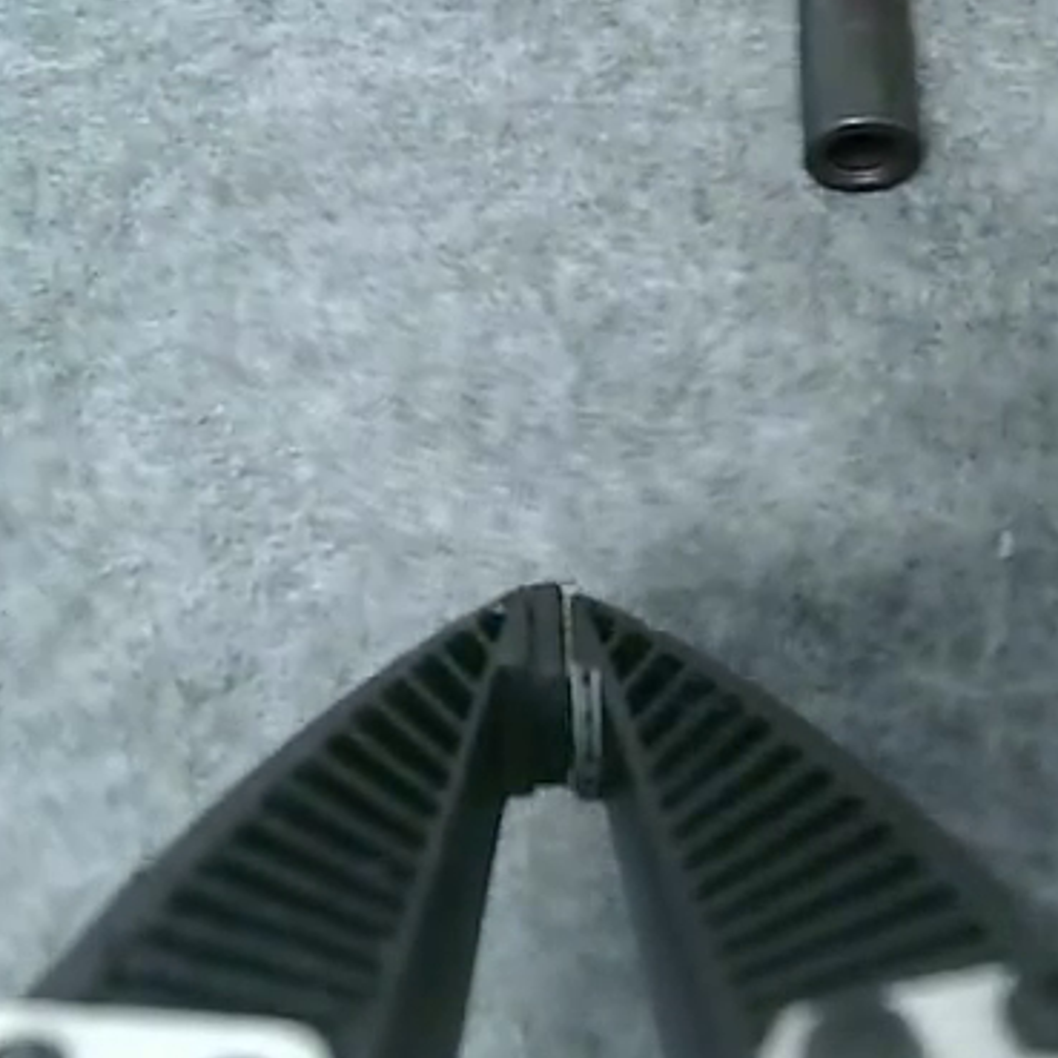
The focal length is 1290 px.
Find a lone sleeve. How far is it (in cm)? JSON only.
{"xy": [852, 64], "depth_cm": 19.1}
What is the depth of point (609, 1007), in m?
0.152
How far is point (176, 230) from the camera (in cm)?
20.4
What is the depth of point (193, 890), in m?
0.087
